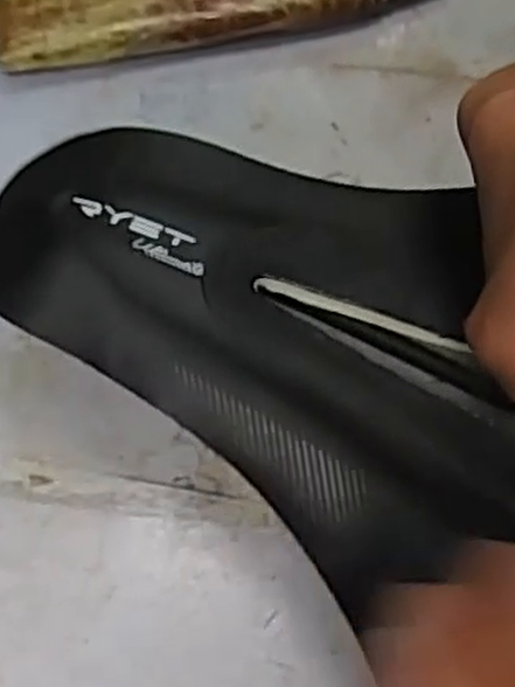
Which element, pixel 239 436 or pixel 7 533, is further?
pixel 7 533

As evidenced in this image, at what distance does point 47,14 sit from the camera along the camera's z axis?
33.0cm

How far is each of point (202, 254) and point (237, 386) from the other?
0.037 metres

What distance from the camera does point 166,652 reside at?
0.262 metres

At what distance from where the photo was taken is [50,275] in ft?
0.781

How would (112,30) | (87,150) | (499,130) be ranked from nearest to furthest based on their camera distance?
(499,130)
(87,150)
(112,30)

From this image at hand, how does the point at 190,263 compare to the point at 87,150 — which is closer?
the point at 190,263

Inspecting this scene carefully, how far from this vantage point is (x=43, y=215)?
0.812 feet

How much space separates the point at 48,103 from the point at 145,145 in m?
0.092

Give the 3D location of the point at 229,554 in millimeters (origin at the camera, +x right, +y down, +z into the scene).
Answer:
(-9, 62, 273)

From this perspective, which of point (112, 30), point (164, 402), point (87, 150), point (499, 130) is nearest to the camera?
point (499, 130)

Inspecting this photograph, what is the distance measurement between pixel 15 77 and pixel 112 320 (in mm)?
149

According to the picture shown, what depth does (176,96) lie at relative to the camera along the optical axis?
33.9 cm

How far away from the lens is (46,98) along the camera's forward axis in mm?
334

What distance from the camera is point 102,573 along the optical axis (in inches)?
10.57

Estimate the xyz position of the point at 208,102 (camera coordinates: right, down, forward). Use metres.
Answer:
(-0.019, -0.095, 0.340)

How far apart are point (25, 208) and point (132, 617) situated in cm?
12.4

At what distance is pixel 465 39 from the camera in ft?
1.175

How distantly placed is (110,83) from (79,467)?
0.153 metres

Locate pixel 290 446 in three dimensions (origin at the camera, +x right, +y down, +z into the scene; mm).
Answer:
(8, 27, 241)

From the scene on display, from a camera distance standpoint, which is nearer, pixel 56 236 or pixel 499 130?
pixel 499 130

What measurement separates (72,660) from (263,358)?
4.08 inches

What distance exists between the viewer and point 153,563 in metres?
0.271
